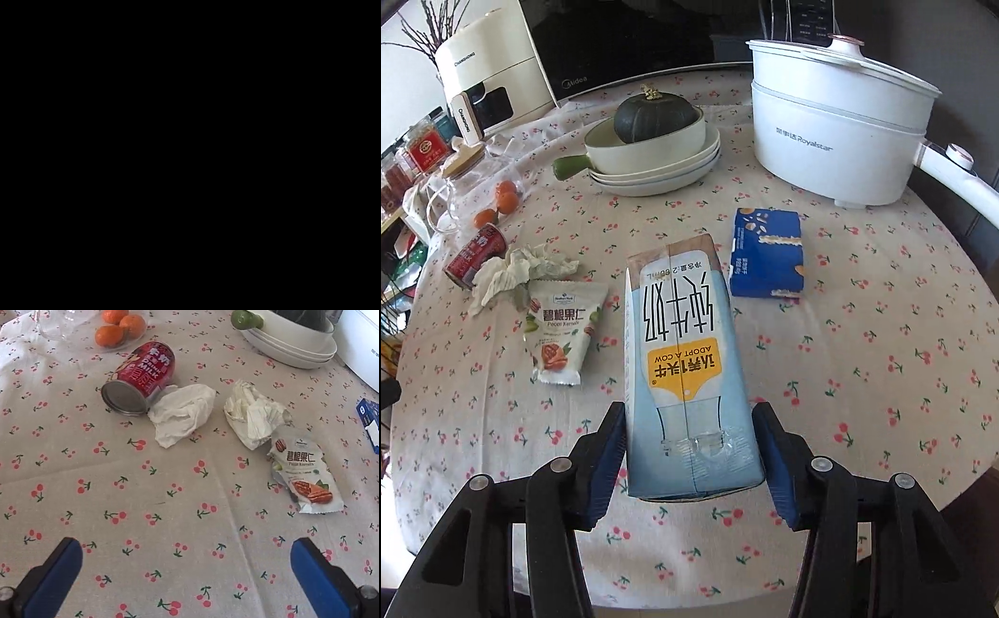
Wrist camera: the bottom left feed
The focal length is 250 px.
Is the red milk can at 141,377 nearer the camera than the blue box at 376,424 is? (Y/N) Y.
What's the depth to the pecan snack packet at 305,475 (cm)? 23.9 centimetres.
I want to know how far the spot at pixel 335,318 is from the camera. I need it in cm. 47.9 centimetres.
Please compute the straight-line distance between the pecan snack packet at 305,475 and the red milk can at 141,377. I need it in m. 0.191 metres.
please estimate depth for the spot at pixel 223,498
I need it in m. 0.220 metres.
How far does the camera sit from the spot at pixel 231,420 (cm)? 24.7 centimetres.
